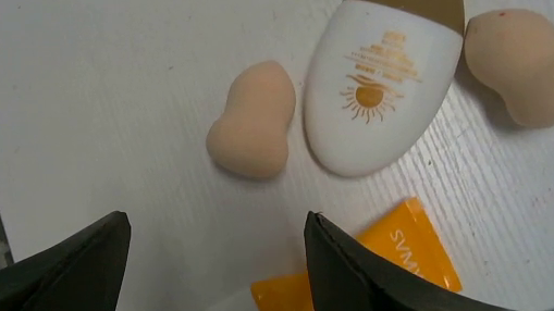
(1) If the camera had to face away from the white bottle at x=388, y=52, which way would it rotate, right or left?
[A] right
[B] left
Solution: B
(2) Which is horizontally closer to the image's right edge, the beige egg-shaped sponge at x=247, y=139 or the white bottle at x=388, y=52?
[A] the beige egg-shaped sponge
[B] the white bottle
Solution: B
